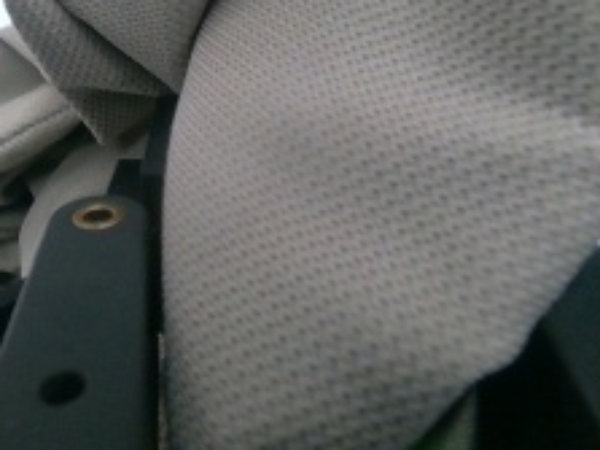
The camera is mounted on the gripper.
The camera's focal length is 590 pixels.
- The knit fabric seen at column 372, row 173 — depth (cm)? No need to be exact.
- 6 centimetres
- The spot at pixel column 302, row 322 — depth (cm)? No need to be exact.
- 6 centimetres
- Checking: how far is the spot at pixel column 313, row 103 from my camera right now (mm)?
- 68 millimetres
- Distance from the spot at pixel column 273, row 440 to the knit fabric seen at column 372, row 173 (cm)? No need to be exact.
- 3 centimetres
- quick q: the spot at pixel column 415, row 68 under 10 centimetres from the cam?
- yes
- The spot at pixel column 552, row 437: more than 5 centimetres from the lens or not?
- yes
